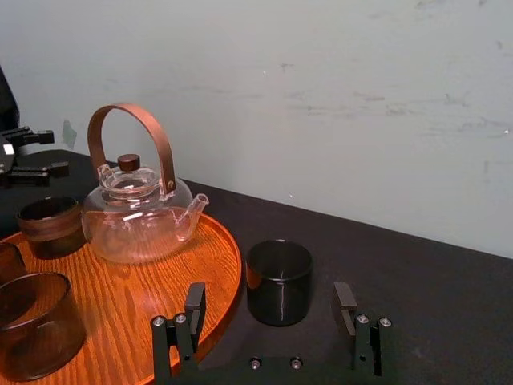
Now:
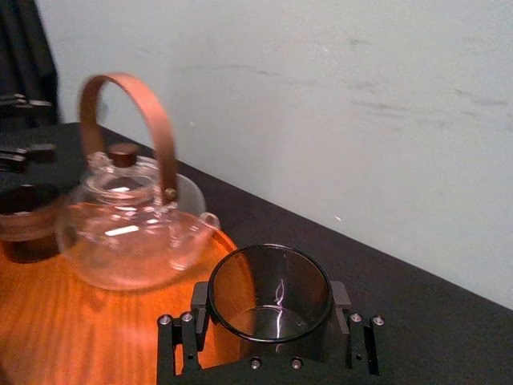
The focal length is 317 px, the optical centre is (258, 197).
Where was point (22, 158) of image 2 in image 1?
[46, 174]
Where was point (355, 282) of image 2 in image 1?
[308, 235]
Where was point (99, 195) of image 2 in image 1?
[113, 192]
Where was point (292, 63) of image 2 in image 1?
[241, 83]
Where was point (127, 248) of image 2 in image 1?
[141, 229]
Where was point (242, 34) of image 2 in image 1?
[199, 64]
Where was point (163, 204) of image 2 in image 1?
[165, 193]
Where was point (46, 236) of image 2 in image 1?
[68, 235]
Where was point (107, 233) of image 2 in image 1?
[124, 218]
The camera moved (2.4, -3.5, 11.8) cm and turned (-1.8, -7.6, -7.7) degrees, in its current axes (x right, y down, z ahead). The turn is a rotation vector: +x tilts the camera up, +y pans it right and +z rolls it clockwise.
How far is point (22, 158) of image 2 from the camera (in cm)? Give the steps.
In image 1: (46, 174)
Lens distortion: small
With the camera's turn undone = (46, 174) rotated by (1.8, 7.6, 7.7) degrees = (107, 142)
Disparity in x = 107 - 22 = 85 px
Pixels from centre = 107 - 258 = -151 px
Depth = (focal length * move right - pixels from centre * move ahead) / disparity = (317 * 2.4 - (-151) * 11.8) / 85 = (760.8 - (-1781.8)) / 85 = 2542.6 / 85 = 29.9 cm
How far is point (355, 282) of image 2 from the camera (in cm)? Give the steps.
In image 1: (308, 235)
Lens distortion: small
With the camera's turn undone = (308, 235) rotated by (1.8, 7.6, 7.7) degrees = (347, 235)
Disparity in y = 235 - 282 = -47 px
Pixels from centre = 235 - 197 = 38 px
Depth = (focal length * move down - pixels from centre * move ahead) / disparity = (317 * (-3.5) - 38 * 11.8) / (-47) = (-1109.5 - 448.4) / (-47) = -1557.9 / (-47) = 33.1 cm
